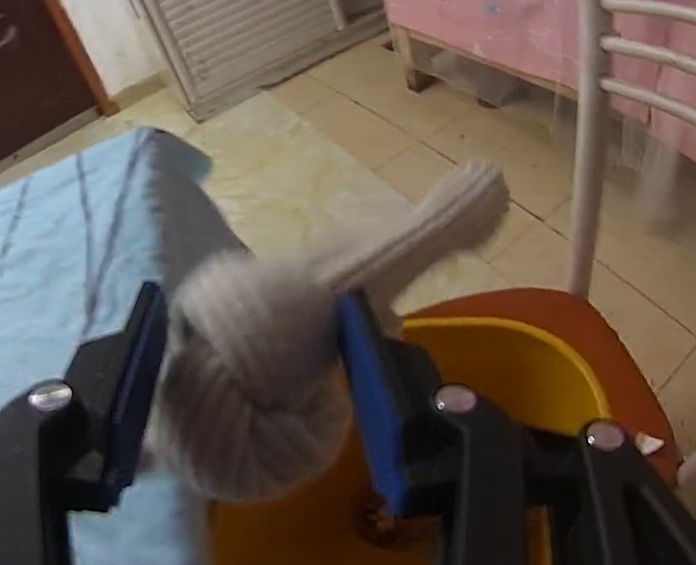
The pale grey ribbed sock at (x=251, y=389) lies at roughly 10.8 centimetres from the camera.
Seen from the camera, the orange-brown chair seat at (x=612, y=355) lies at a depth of 49.7 centimetres.
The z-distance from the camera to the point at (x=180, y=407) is 10.8 centimetres.
